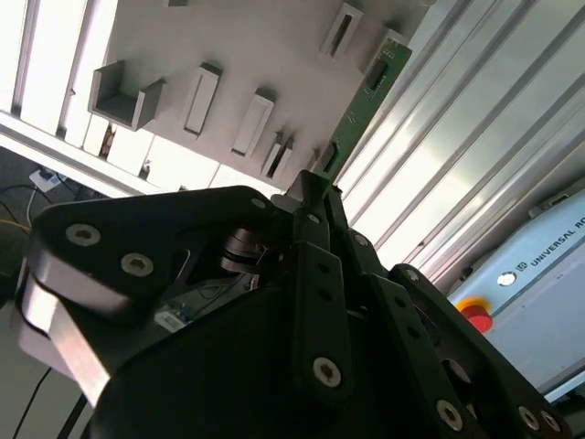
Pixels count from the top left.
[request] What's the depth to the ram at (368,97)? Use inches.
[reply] I'd estimate 6.1 in.
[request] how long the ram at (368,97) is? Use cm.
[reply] Approximately 6.3 cm.
